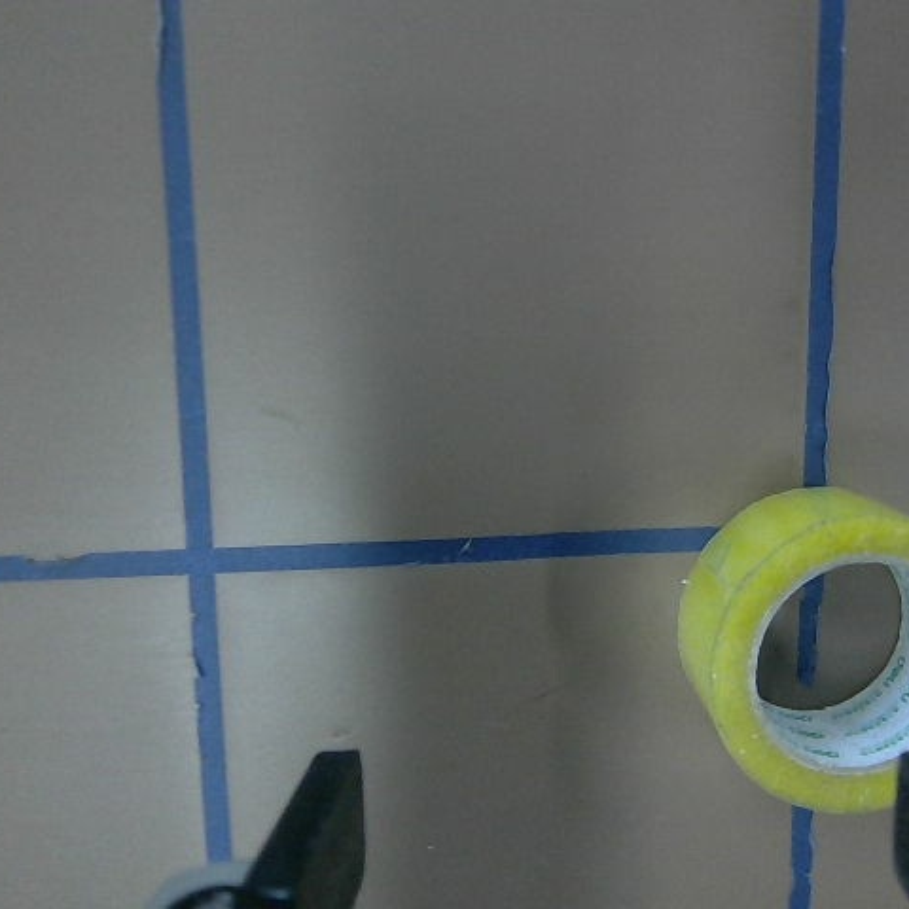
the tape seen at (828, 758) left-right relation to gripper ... right
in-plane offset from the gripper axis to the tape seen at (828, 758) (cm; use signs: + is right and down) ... 8.8, 7.3
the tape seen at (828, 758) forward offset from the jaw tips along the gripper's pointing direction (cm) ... 16.0
